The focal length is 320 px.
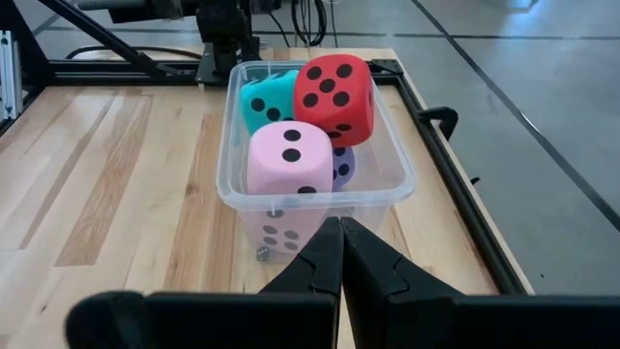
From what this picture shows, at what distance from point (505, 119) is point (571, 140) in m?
0.405

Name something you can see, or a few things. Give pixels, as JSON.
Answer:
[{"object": "tub", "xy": [392, 179]}]

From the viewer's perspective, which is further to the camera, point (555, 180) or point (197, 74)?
point (555, 180)

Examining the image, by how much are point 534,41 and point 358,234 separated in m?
3.862

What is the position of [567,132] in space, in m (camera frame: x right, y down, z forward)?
(1.702, -0.287, 2.060)

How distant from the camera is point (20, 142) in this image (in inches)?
20.14

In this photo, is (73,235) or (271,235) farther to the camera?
(73,235)

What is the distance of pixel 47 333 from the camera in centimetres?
32.5

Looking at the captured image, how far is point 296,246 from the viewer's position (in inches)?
14.19

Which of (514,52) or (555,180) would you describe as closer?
(555,180)

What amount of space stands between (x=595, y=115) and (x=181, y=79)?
2.781 m

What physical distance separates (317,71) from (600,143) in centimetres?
248.0

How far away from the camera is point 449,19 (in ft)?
10.730

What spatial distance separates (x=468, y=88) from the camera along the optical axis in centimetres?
236.3

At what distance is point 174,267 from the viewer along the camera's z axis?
38.2cm

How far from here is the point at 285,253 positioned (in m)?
0.379

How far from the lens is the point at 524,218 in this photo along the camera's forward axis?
154.6cm

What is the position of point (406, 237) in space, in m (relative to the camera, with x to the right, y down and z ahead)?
(0.132, 0.085, 0.430)
